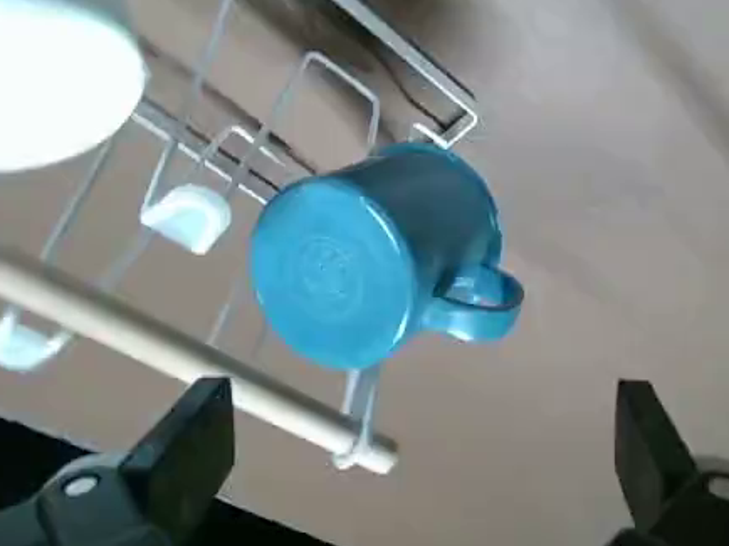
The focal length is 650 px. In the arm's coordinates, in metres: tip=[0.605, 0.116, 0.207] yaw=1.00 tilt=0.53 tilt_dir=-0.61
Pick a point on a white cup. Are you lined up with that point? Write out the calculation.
White cup: at (14, 52)
Going straight down, the gripper lands at: (459, 25)
Offset right in the picture: about -0.099 m
Offset up in the picture: about 0.067 m (as if seen from straight overhead; perspective puts the point's pixel below the landing spot)
Picture right, in the arm's axes = (cos(yaw), sin(yaw)) = (cos(1.00), sin(1.00)) = (0.540, 0.841)
Picture up, in the arm's axes = (-sin(yaw), cos(yaw)) = (-0.841, 0.540)
Move = offset right * picture right + offset up * picture up = -0.099 * (0.540, 0.841) + 0.067 * (-0.841, 0.540) = (-0.110, -0.047) m
New position = tip + move = (0.605, 0.116) + (-0.110, -0.047) = (0.495, 0.069) m
Length of the move = sqrt((-0.110)^2 + (-0.047)^2) = 0.120 m
Lined up (within 0.02 m)? 0.120 >= 0.02, so no
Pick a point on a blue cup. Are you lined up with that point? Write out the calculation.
Blue cup: at (373, 254)
Going straight down, the gripper lands at: (459, 25)
Offset right in the picture: about -0.021 m
Offset up in the picture: about -0.004 m
Picture right, in the arm's axes = (cos(yaw), sin(yaw)) = (cos(1.00), sin(1.00)) = (0.540, 0.841)
Picture up, in the arm's axes = (-sin(yaw), cos(yaw)) = (-0.841, 0.540)
Move = offset right * picture right + offset up * picture up = -0.021 * (0.540, 0.841) + (-0.004) * (-0.841, 0.540) = (-0.008, -0.020) m
New position = tip + move = (0.605, 0.116) + (-0.008, -0.020) = (0.597, 0.096) m
Length of the move = sqrt((-0.008)^2 + (-0.020)^2) = 0.022 m
Lined up (within 0.02 m)? 0.022 >= 0.02, so no
